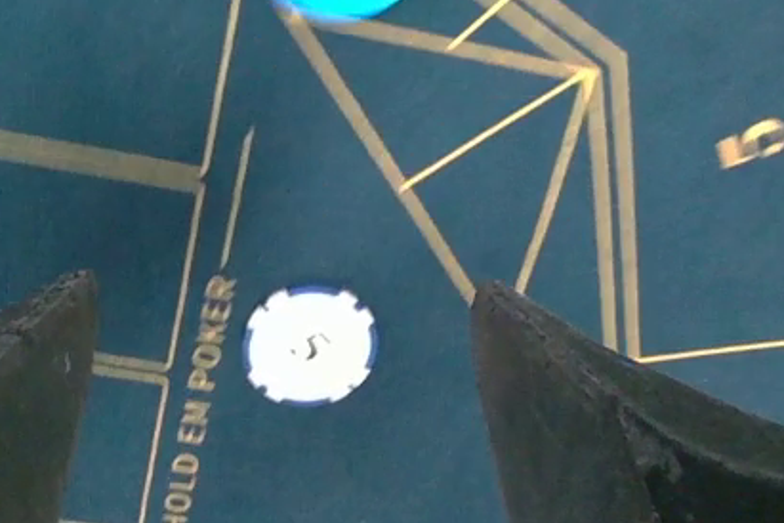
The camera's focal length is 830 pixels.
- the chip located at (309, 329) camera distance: 24.8 cm
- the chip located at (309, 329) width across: 4.0 cm
